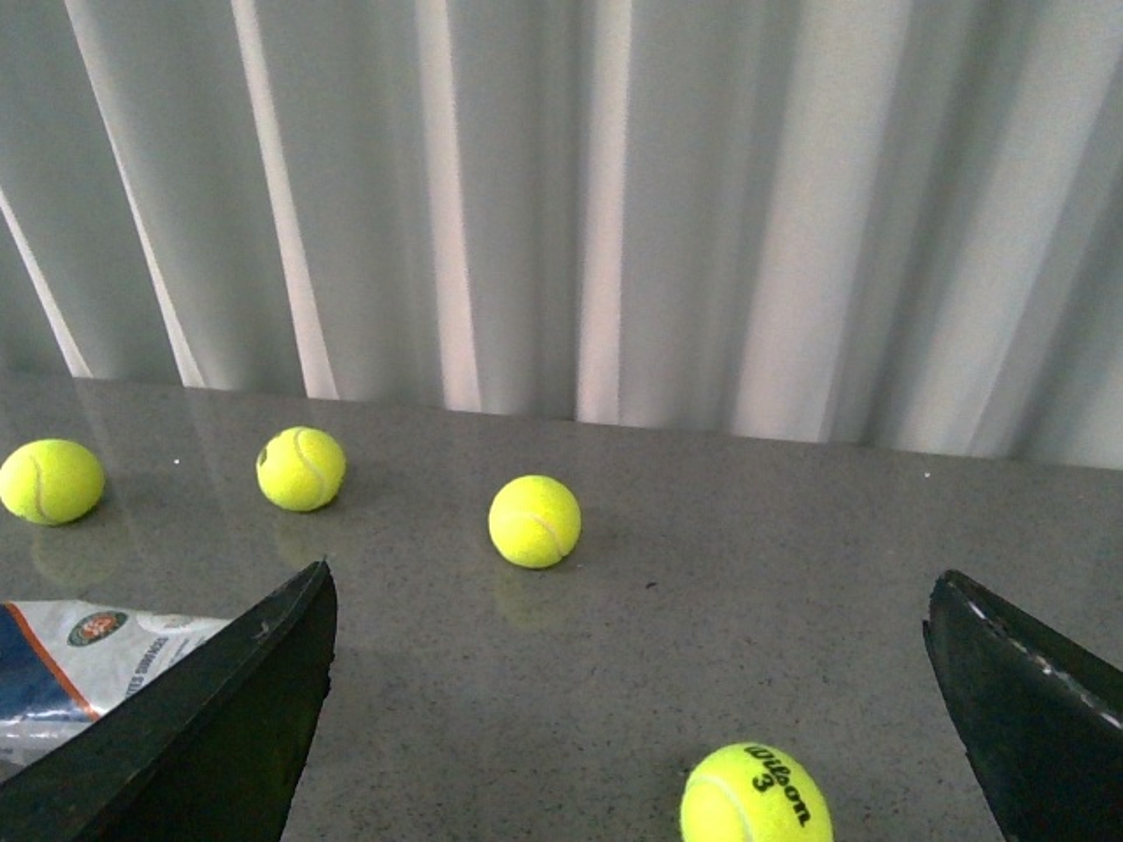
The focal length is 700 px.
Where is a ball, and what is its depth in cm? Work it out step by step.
Position in the image: (536, 513)
Edges: (488, 521), (579, 521)
Apparent size = 579 - 488 = 91 px
Real size ≈ 6.6 cm
Distance from the camera = focal length * real size / apparent size = 700 * 6.6 / 91 = 50.8 cm
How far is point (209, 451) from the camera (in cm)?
64.9
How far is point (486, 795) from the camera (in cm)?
36.6
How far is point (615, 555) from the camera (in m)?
0.535
